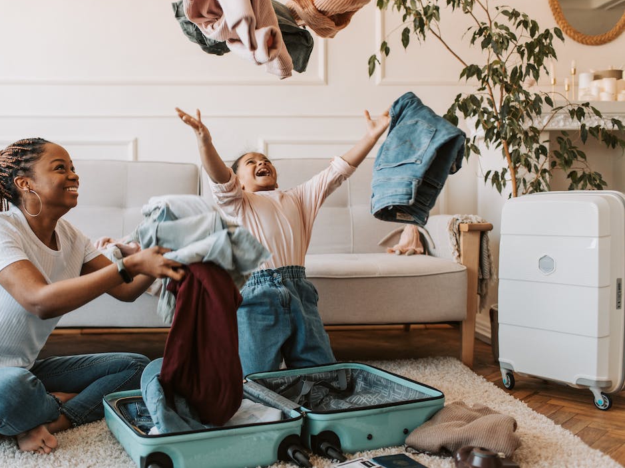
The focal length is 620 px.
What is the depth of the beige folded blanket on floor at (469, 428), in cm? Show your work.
Opposite edges: (405, 441), (520, 442)
Physical span ≈ 27.2 cm
Span in pixels = √((520 − 405)² + (442 − 441)²) = 115 px
Depth = focal length × physical span ÷ span in pixels = 620 × 27.2 ÷ 115 = 146.6 cm
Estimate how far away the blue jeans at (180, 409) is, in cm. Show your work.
Opposite edges: (152, 360), (201, 429)
Physical span ≈ 19.3 cm
Span in pixels = √((201 − 152)² + (429 − 360)²) = 85 px
Depth = focal length × physical span ÷ span in pixels = 620 × 19.3 ÷ 85 = 140.8 cm
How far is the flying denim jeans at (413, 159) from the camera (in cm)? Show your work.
Opposite edges: (415, 94), (378, 219)
Physical span ≈ 37.4 cm
Span in pixels = √((415 − 378)² + (219 − 94)²) = 130 px
Depth = focal length × physical span ÷ span in pixels = 620 × 37.4 ÷ 130 = 178.4 cm
